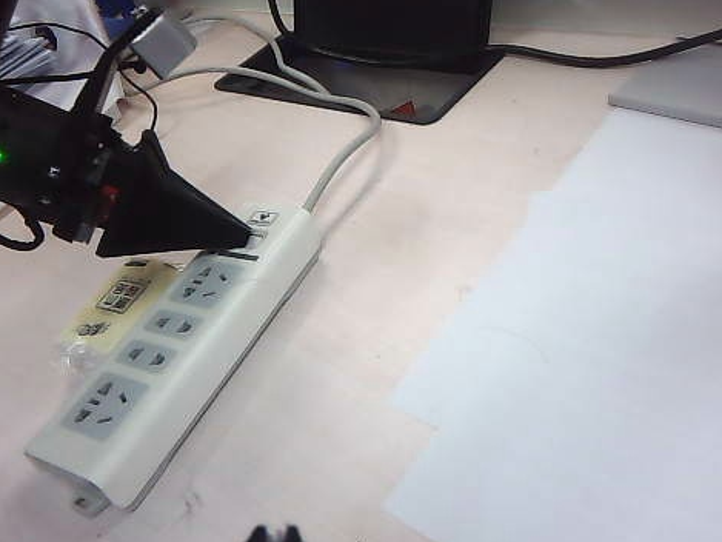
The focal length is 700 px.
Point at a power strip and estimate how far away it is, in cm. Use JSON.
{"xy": [113, 438], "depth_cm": 32.8}
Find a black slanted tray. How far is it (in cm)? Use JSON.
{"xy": [404, 2], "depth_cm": 61.2}
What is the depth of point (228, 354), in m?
0.377
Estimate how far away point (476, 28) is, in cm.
57.8
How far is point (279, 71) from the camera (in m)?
0.664
